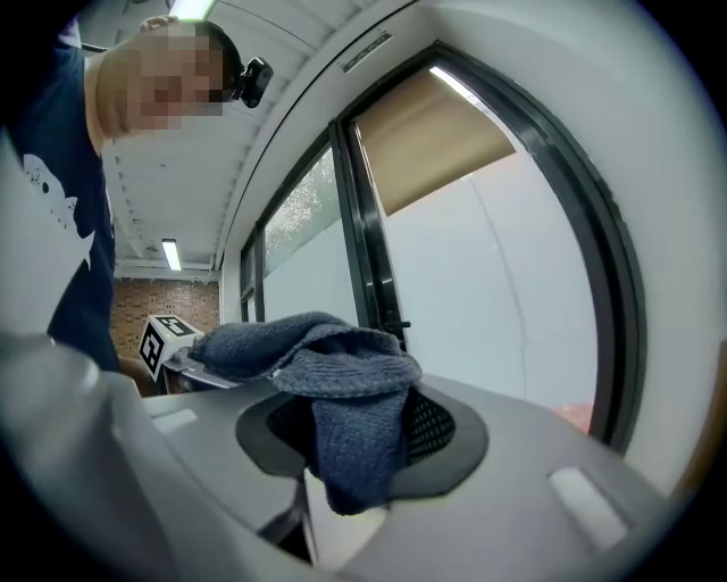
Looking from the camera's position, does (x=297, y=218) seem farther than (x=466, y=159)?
Yes

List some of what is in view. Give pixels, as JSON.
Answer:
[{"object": "dark blue cloth", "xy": [341, 387]}]

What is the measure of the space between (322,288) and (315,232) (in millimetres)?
406

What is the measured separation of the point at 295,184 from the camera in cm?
142.9

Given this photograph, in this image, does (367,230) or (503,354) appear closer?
(503,354)

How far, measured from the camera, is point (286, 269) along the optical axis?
1438mm

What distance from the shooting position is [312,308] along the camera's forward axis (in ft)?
3.714

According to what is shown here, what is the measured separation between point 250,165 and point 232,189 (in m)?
0.526

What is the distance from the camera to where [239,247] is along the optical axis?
246.5cm

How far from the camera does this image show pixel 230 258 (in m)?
2.451

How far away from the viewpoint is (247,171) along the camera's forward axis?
1.290m

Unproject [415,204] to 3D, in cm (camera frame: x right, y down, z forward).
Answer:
(21.2, -33.7, 65.5)

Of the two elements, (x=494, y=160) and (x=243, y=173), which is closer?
(x=494, y=160)

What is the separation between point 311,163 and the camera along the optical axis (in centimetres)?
122.8

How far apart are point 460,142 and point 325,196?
87.6cm

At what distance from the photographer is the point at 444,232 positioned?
0.582 m

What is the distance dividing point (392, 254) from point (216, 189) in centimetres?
216.8

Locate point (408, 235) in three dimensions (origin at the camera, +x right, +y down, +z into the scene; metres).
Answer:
(0.183, -0.204, 0.678)
